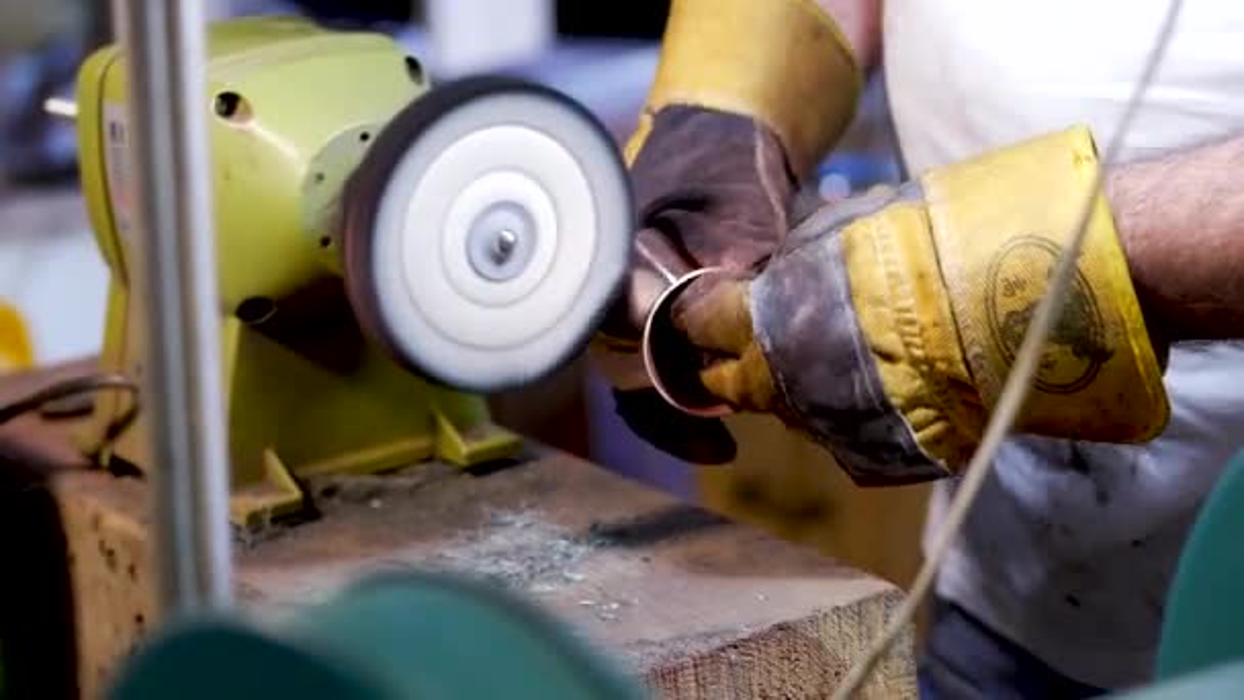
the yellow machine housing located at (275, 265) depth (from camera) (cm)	148
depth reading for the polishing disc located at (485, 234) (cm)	139
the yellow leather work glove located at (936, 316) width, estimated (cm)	13
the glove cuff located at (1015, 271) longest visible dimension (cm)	14
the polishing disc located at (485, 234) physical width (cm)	15
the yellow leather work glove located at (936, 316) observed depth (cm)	129
